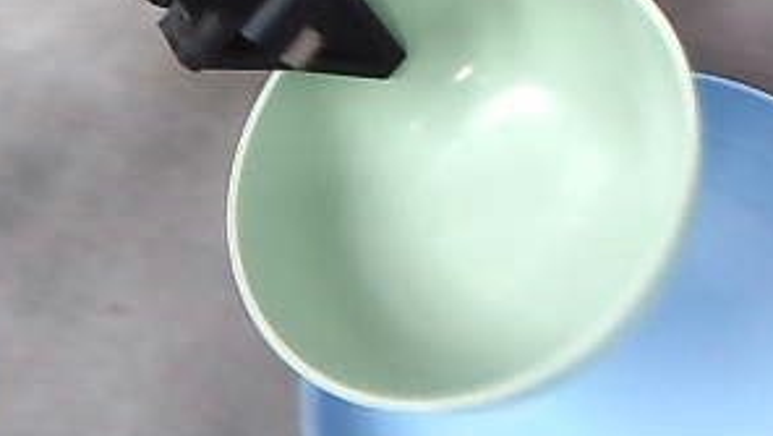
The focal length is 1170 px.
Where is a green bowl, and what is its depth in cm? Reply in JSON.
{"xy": [450, 225], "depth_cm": 36.4}
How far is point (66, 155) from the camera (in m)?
0.535
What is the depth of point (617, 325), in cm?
29.0
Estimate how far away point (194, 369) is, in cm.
44.7
